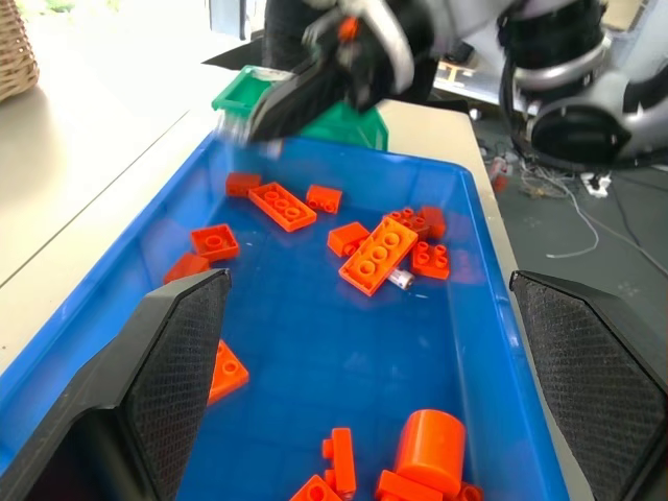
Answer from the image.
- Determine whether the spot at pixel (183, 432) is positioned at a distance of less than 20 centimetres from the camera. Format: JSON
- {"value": true}
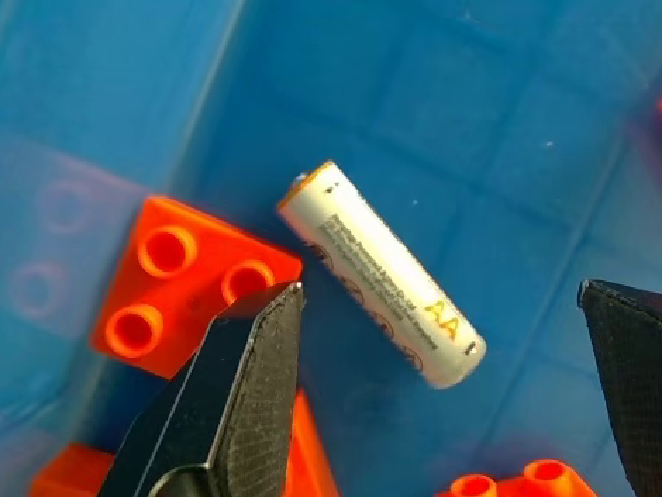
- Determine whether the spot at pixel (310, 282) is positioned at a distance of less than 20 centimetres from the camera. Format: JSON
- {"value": true}
